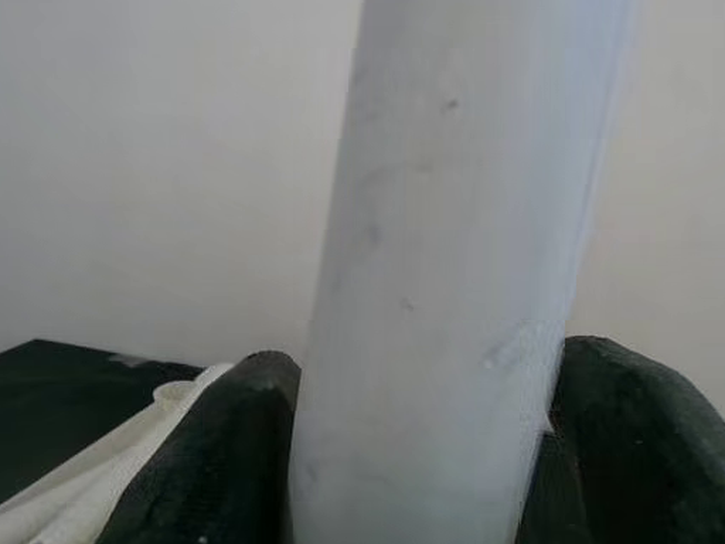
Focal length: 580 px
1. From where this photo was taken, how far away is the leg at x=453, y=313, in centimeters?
About 6.3cm from the camera.
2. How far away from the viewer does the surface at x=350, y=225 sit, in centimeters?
Looks like 6.7cm.
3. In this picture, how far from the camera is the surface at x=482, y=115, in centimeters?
Around 6.1cm.
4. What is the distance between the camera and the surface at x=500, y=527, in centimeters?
7.0cm, roughly.
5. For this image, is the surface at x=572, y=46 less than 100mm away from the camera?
Yep
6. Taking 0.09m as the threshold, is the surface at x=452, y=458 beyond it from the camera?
Nope
